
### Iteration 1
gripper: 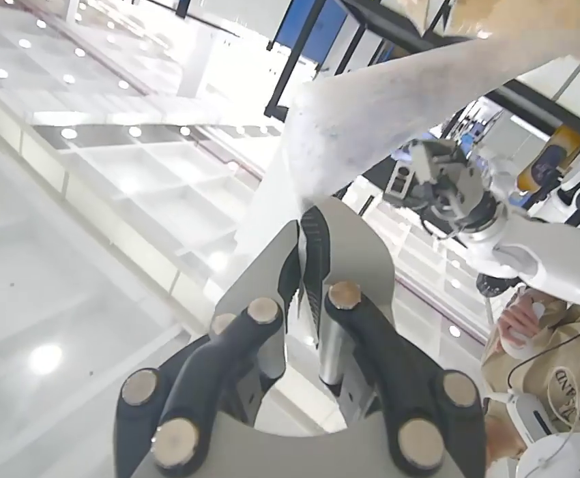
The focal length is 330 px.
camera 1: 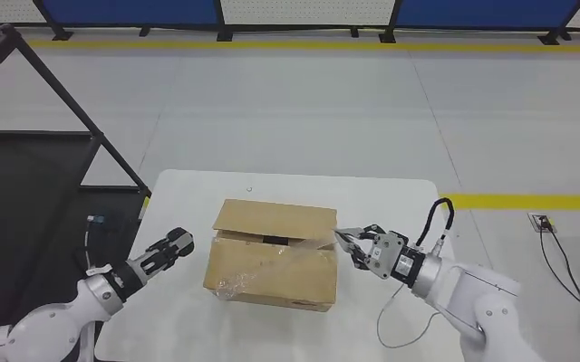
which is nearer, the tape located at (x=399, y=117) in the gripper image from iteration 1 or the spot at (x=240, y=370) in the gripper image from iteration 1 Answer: The spot at (x=240, y=370) in the gripper image from iteration 1.

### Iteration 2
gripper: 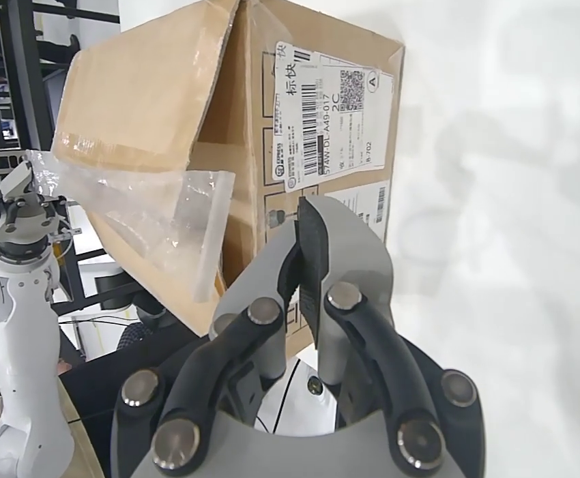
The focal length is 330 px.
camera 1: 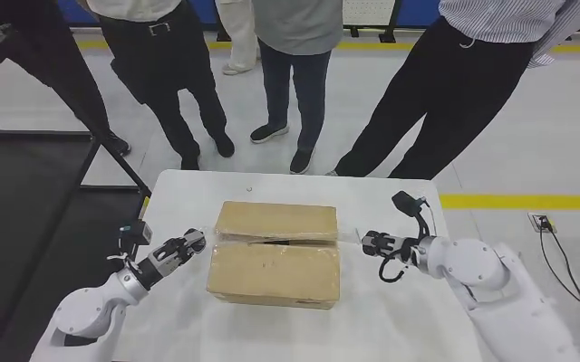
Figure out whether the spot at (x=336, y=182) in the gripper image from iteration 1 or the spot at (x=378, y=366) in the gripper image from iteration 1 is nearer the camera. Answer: The spot at (x=378, y=366) in the gripper image from iteration 1.
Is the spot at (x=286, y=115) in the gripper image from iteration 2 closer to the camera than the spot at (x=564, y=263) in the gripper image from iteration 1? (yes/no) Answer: Yes.
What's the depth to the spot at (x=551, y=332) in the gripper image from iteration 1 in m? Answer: 0.673 m.
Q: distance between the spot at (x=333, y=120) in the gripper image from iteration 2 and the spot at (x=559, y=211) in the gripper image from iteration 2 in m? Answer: 0.166 m.
